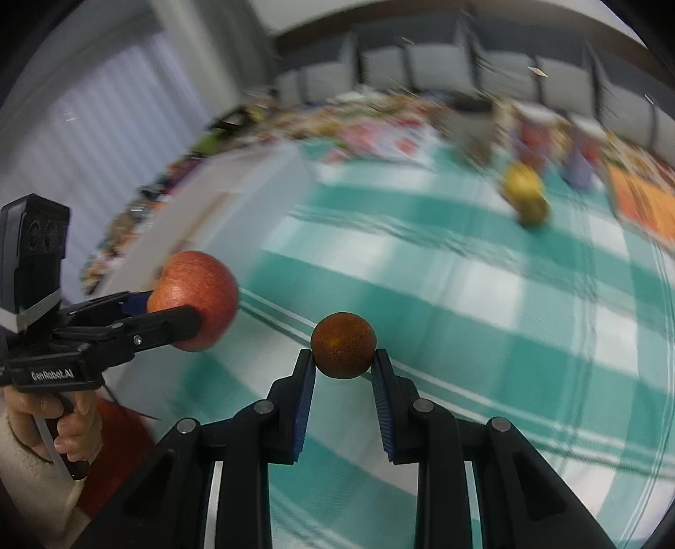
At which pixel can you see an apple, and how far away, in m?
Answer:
<194, 297>, 0.128 m
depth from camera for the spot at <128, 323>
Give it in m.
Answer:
0.096
